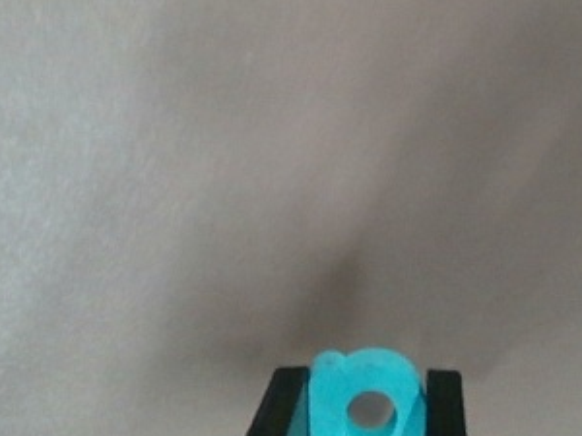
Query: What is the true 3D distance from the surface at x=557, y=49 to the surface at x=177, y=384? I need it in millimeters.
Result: Close to 116 millimeters.
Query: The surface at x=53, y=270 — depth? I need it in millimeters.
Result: Its depth is about 175 millimeters.
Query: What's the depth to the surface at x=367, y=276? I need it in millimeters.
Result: Looks like 176 millimeters.
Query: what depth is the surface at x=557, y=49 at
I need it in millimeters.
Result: 165 millimeters.
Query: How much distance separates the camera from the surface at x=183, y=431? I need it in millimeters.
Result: The surface at x=183, y=431 sits about 182 millimeters away.
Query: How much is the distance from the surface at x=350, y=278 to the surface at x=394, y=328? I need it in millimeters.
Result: Looks like 16 millimeters.
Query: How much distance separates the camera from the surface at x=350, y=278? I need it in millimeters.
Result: 176 millimeters or so.
